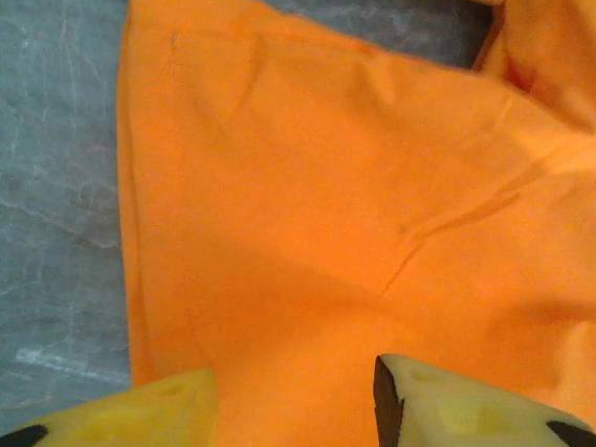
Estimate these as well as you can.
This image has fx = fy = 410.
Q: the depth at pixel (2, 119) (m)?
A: 0.161 m.
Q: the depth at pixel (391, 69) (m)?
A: 0.180 m.
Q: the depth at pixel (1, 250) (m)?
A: 0.170 m.
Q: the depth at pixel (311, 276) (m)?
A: 0.201 m.
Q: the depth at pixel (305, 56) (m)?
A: 0.174 m.
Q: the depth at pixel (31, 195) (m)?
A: 0.170 m.
